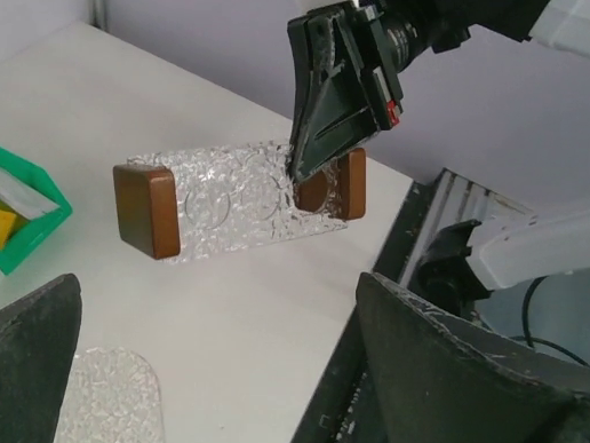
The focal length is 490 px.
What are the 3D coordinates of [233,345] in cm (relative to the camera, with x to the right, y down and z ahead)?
(-7.3, 14.5, 57.1)

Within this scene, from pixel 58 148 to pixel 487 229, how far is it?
582 mm

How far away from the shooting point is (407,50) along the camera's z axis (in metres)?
0.400

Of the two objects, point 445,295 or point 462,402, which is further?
point 445,295

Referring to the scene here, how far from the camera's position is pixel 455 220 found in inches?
31.46

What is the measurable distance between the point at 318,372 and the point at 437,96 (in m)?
0.475

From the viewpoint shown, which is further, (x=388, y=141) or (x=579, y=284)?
(x=388, y=141)

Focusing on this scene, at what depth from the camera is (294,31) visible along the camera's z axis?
38.0 centimetres

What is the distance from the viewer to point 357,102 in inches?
15.27

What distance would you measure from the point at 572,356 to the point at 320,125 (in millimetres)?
522

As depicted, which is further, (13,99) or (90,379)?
(13,99)

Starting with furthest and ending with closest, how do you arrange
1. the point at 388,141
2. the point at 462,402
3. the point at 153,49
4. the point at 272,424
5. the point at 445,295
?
the point at 153,49
the point at 388,141
the point at 445,295
the point at 272,424
the point at 462,402

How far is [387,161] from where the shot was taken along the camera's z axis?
2.994 ft

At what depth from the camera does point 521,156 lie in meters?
0.817

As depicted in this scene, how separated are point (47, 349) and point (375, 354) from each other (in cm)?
8.4

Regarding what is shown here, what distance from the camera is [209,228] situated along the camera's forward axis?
1.123 ft

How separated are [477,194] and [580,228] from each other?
1.294 feet

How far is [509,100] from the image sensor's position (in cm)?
76.9

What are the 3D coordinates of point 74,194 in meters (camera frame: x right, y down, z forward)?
(-0.307, -0.038, 0.648)

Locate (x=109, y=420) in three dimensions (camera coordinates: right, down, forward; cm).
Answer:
(-19.1, 20.5, 48.0)

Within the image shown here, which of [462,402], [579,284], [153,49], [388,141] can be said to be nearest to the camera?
[462,402]

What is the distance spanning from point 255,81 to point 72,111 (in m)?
0.336

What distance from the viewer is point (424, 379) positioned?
0.340ft
